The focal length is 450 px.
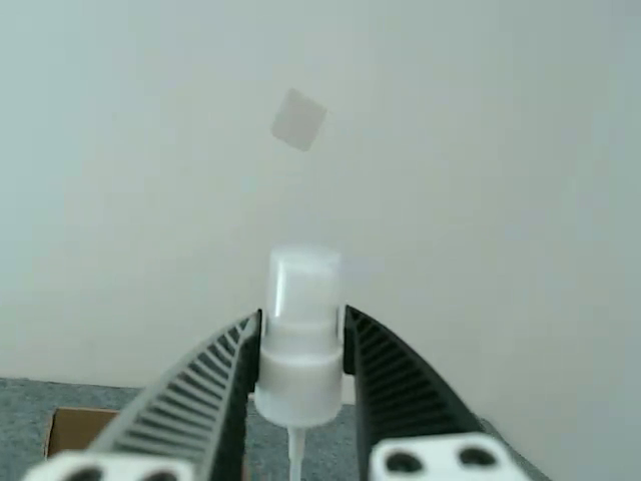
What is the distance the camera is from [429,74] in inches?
22.34

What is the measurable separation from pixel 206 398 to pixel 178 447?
14 millimetres

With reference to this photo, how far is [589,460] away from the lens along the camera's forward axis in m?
0.663

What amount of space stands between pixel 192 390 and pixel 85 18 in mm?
435

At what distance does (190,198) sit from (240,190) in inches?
2.27

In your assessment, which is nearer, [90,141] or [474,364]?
[90,141]

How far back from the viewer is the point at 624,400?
64.0cm

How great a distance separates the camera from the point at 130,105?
45.1 centimetres

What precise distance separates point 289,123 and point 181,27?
147mm

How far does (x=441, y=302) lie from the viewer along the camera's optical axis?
727 mm

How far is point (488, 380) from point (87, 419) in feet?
2.236

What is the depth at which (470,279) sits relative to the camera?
738 millimetres

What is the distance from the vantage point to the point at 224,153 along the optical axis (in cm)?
50.6

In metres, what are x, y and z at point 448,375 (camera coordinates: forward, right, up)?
(0.791, 0.226, -0.231)

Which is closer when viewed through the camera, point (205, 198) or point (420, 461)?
point (420, 461)

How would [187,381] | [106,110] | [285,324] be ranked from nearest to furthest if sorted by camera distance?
[187,381]
[285,324]
[106,110]

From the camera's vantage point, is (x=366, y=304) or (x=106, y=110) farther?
(x=366, y=304)

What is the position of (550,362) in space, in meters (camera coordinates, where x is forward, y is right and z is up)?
(0.742, 0.379, -0.195)

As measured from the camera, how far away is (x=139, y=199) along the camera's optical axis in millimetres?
487

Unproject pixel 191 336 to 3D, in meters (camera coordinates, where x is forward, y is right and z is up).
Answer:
(0.564, -0.158, -0.116)

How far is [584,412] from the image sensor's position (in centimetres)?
68.3

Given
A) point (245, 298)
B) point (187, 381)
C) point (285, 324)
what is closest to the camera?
point (187, 381)

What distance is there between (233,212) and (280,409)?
17.01 inches
